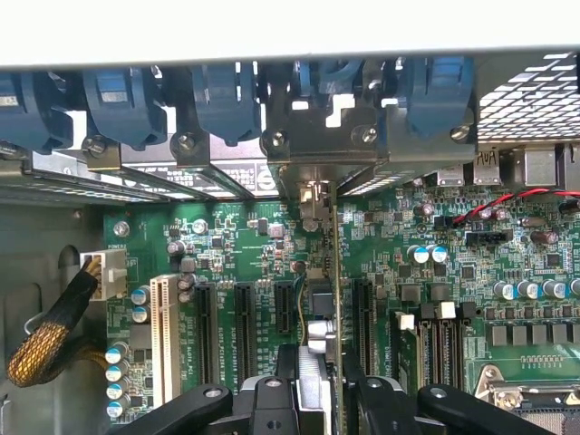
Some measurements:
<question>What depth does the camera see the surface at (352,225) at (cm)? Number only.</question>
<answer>18.9</answer>
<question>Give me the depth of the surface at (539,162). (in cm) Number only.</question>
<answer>16.0</answer>
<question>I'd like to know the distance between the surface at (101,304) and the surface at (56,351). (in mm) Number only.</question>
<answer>69</answer>
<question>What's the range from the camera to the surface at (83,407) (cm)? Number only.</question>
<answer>17.5</answer>
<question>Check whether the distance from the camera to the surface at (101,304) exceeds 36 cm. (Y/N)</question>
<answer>N</answer>
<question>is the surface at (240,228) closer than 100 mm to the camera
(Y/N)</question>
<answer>N</answer>
